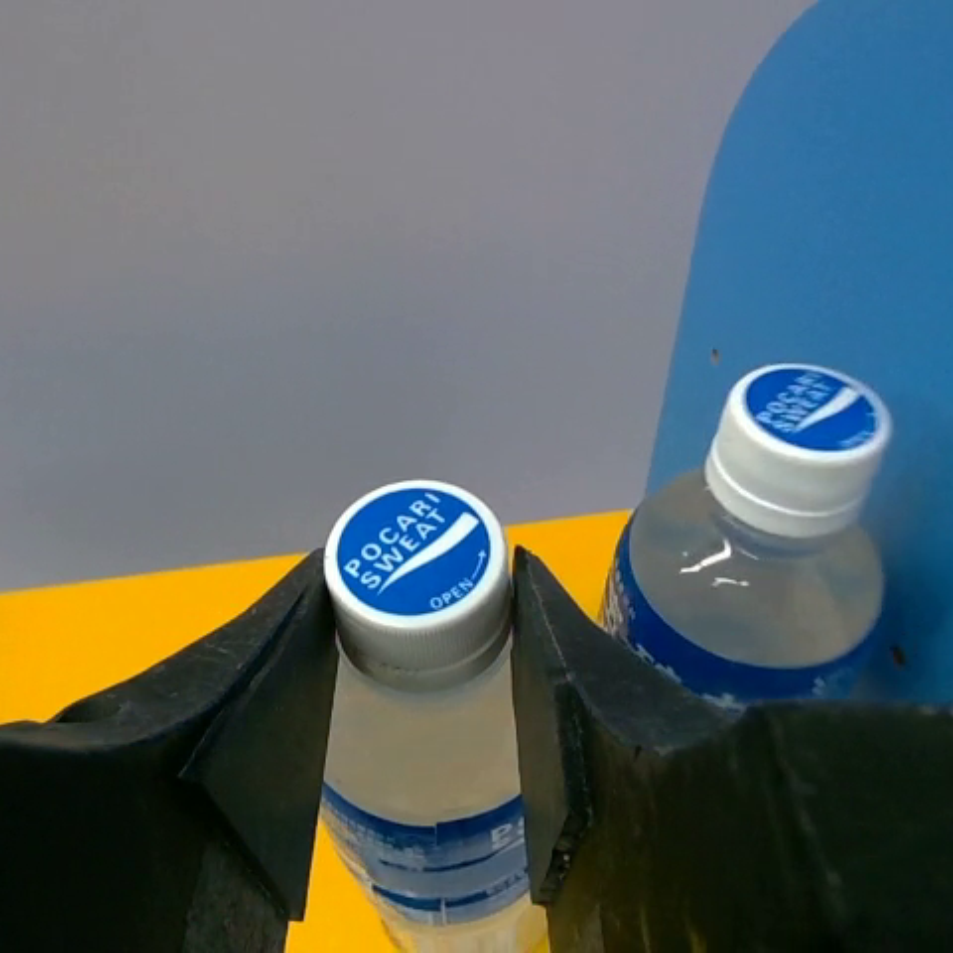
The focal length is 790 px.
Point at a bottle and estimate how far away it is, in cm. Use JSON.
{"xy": [421, 793], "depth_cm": 14.3}
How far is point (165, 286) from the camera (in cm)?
36.2
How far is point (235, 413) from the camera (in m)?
0.420
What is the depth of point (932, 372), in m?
0.169
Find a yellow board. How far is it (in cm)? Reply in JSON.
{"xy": [10, 656], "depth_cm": 36.3}
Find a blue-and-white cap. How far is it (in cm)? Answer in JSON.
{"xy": [805, 431], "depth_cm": 15.2}
